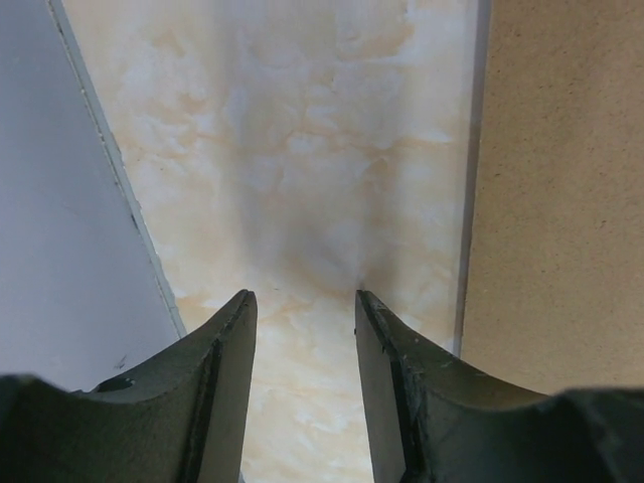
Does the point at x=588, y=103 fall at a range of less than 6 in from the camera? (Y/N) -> Y
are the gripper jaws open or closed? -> Open, with a gap between the tips
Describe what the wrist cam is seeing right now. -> Two dark gripper fingers reach in from the bottom of the frame over a cream, marble-patterned surface. A flat brown panel runs along the right side and a smooth grey panel cuts across the left. Nothing is held between the fingers.
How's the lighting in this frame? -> Dim, with soft shadows
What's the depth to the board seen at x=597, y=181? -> It's roughly 4.2 in from the lens.
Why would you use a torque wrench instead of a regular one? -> It lets you tighten a bolt to a set torque so you don't over- or under-tighten it.
